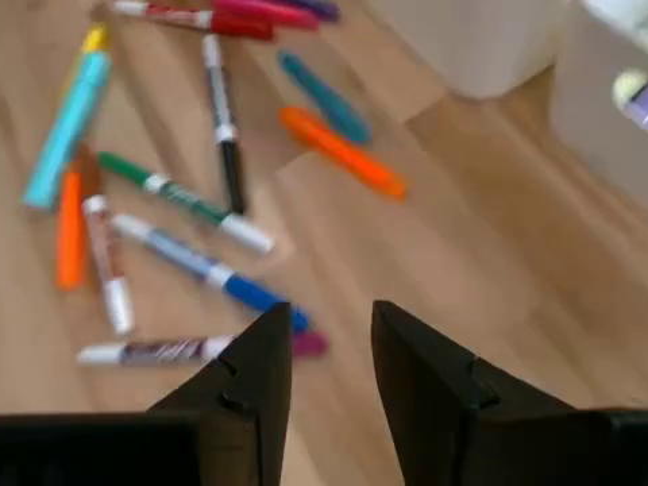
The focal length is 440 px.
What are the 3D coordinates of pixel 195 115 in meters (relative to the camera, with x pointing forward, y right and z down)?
(0.280, -0.084, -0.083)

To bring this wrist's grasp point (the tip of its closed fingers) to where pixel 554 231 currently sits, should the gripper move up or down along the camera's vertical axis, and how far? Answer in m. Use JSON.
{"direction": "up", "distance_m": 0.024}

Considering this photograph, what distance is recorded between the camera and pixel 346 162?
0.240 metres

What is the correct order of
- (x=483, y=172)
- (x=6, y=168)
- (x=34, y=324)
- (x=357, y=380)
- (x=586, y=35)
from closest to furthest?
(x=586, y=35), (x=357, y=380), (x=483, y=172), (x=34, y=324), (x=6, y=168)

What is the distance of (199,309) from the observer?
0.767ft

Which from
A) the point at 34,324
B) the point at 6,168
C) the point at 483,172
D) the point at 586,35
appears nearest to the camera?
the point at 586,35

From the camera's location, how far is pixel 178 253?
0.238 metres

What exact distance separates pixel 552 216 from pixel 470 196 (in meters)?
0.038

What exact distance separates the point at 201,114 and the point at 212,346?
0.151 m

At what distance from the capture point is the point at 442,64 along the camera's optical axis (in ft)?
0.775

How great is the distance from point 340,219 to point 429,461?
0.170m

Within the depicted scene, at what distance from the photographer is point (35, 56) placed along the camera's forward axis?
0.336m

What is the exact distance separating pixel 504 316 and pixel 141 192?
217 mm

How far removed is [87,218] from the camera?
267 millimetres

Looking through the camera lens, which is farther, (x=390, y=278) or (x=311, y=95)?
(x=311, y=95)

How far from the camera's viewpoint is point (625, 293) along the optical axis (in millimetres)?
197

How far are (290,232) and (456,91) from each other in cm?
11.9

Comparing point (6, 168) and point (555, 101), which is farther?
point (6, 168)

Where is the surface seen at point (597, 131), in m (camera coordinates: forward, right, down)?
(0.195, 0.117, -0.048)

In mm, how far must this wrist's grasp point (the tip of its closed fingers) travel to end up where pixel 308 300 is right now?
115

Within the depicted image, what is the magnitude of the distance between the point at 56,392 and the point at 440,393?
24.6 cm

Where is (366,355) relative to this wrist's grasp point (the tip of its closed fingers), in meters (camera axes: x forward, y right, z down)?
(0.100, 0.017, 0.035)

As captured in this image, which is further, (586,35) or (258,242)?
(258,242)

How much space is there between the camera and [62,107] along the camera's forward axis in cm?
30.9

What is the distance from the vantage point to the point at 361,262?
0.225 metres

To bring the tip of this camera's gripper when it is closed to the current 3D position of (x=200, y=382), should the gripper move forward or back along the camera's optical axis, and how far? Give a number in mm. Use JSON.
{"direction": "back", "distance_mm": 45}

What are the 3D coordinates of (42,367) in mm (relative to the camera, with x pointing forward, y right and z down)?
(241, -163, 73)
